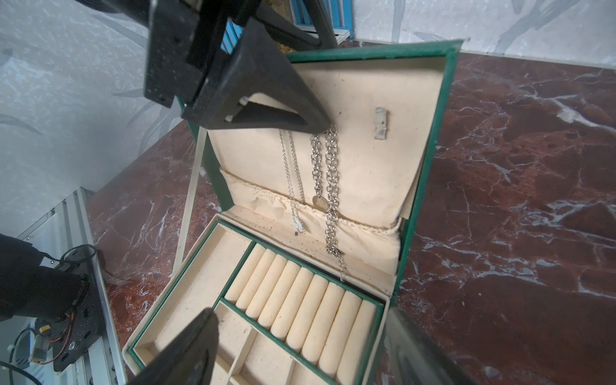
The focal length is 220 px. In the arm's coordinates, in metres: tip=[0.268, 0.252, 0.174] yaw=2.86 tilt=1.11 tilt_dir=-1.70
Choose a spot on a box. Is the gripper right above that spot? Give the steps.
Box: pixel (394, 78)
Going straight down, the gripper lands at: (341, 338)
Offset right in the picture ≈ 0.062 m
Offset up in the picture ≈ 0.105 m
Picture right, in the arm's axes = (cos(yaw), sin(yaw)) = (cos(2.86), sin(2.86)) = (-0.961, 0.278)
Picture up, in the arm's axes = (-sin(yaw), cos(yaw)) = (-0.278, -0.961)
Move = offset right × picture right + offset up × picture up = 0.062 × (-0.961, 0.278) + 0.105 × (-0.278, -0.961) = (-0.089, -0.084) m
New position = tip + move = (0.268, 0.252) + (-0.089, -0.084) = (0.179, 0.168) m
Distance to move = √((-0.089)² + (-0.084)²) = 0.122 m
Lined up (within 0.02 m)? 0.122 ≥ 0.02, so no
